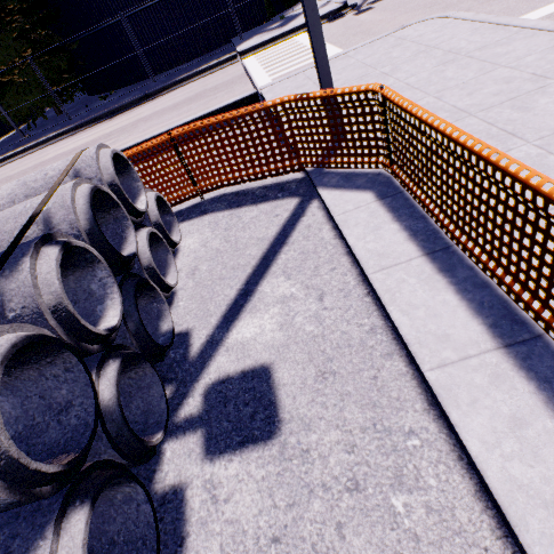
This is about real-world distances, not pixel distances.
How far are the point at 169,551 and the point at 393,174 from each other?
485 centimetres

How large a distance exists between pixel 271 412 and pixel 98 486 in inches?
56.1

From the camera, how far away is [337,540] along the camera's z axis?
2.34 meters

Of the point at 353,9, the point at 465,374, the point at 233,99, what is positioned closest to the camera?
the point at 465,374

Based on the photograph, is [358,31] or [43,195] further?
[358,31]

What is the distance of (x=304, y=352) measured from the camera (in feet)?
11.6

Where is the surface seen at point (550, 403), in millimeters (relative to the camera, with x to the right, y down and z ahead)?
(1793, 839, 2430)

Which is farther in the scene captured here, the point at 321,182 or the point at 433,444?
the point at 321,182

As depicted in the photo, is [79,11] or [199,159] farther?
[79,11]

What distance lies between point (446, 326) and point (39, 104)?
25.9m

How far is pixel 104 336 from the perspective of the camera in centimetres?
295

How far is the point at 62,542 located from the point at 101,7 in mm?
24739

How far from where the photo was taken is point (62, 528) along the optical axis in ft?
6.62

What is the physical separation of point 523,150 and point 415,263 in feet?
7.37

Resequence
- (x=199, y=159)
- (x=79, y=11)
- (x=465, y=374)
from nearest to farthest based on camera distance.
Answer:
(x=465, y=374) < (x=199, y=159) < (x=79, y=11)

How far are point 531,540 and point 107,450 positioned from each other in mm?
2759

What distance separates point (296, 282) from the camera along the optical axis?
4322mm

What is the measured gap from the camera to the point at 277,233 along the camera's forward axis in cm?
522

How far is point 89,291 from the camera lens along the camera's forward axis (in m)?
3.42

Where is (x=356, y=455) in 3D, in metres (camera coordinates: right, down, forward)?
(0.59, 1.33, 2.69)

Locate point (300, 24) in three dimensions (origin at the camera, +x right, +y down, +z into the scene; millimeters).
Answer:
(1023, -10978, 16420)

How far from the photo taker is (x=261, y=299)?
169 inches

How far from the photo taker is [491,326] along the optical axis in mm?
2973
